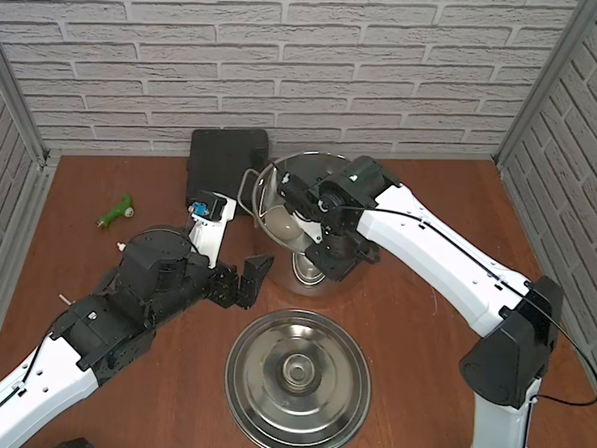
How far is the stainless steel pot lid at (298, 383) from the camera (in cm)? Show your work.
Opposite edges: (225, 383), (372, 383)
True span ≈ 26.5 cm
Apparent span = 372 - 225 = 147 px
Focal length ≈ 490 px
Distance = focal length × true span / apparent span = 490 × 26.5 / 147 = 88.3 cm
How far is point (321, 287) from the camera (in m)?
0.975
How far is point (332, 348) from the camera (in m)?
0.907
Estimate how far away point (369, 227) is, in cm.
55.7
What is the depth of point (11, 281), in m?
1.024
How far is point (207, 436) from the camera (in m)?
0.818
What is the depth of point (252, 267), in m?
0.621
